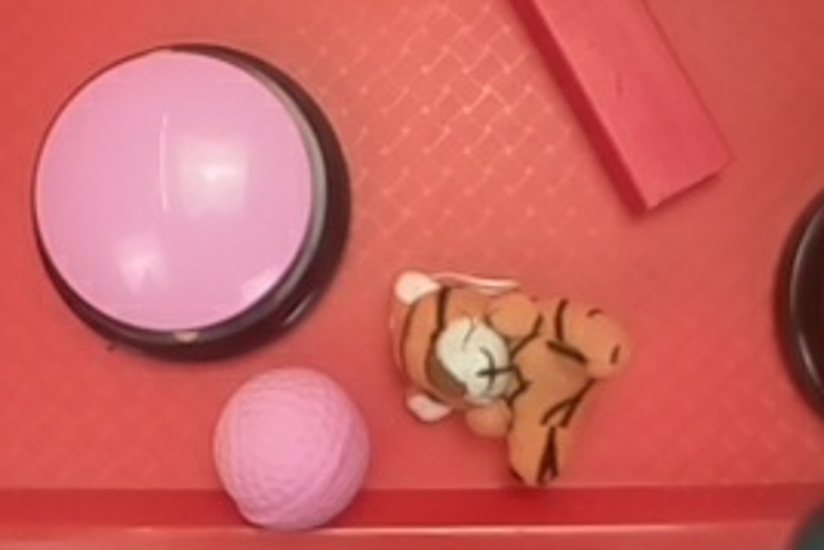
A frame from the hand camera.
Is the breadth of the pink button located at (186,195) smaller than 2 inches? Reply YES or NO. NO
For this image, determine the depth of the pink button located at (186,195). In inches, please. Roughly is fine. 10
